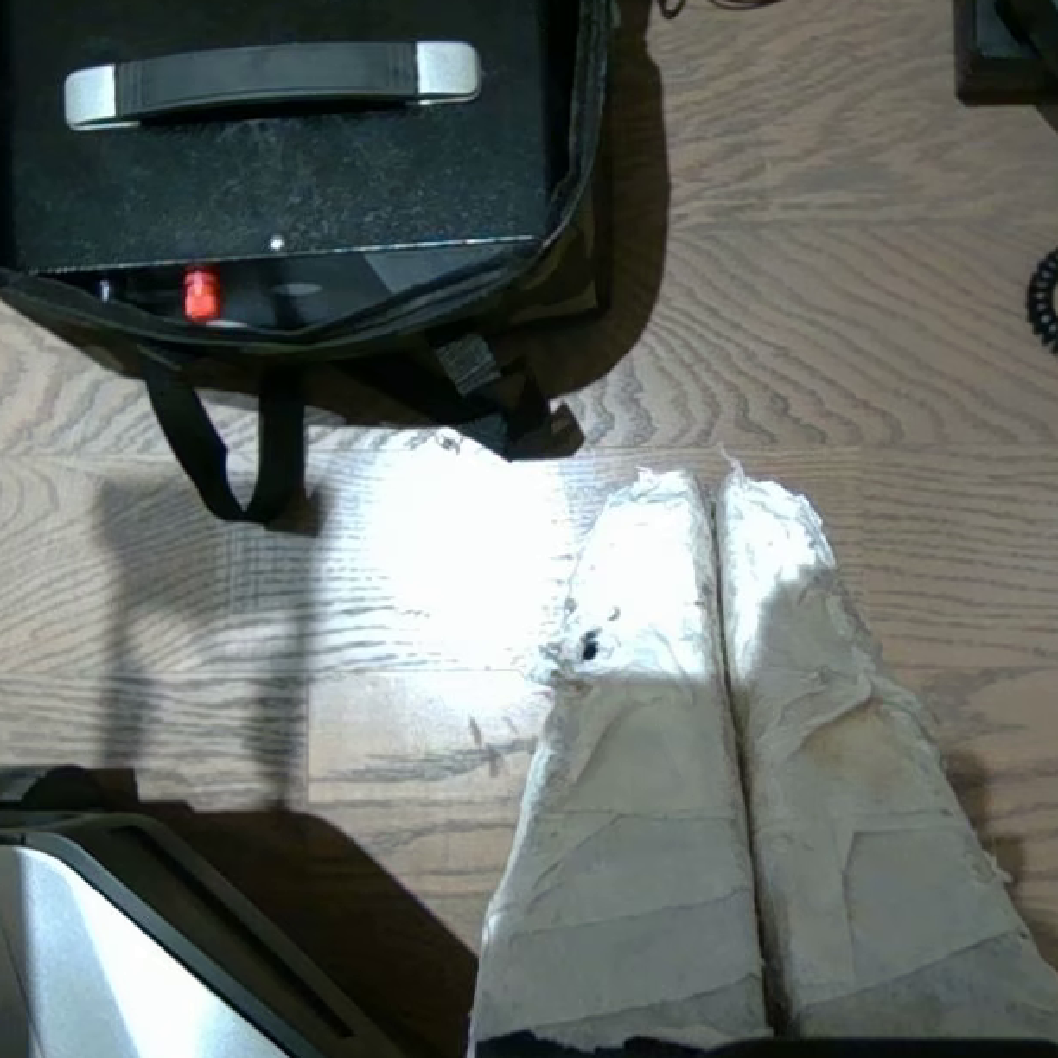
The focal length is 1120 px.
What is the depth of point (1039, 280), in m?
0.666
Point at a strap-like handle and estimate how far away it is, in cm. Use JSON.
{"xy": [287, 75], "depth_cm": 52.0}
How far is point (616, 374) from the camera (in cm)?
67.3
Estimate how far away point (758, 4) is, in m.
0.686
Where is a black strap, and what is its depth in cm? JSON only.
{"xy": [203, 455], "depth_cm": 58.0}
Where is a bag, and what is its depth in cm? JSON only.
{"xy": [272, 149], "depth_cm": 53.3}
